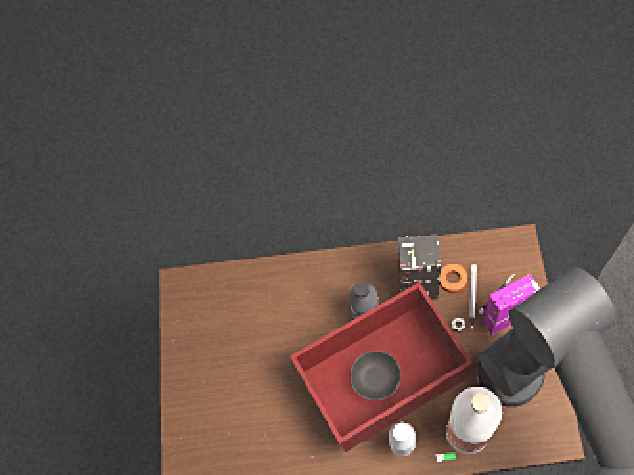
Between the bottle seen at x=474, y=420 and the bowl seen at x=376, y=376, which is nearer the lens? the bottle
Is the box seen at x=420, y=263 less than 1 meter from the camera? no
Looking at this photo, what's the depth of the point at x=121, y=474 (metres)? about 2.24 meters
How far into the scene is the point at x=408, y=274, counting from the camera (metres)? about 1.39 meters
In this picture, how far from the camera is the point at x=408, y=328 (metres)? about 1.51 meters
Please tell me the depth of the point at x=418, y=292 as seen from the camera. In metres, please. about 1.44 meters
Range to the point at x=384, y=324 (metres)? about 1.51 meters
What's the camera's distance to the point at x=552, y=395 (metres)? about 1.41 meters
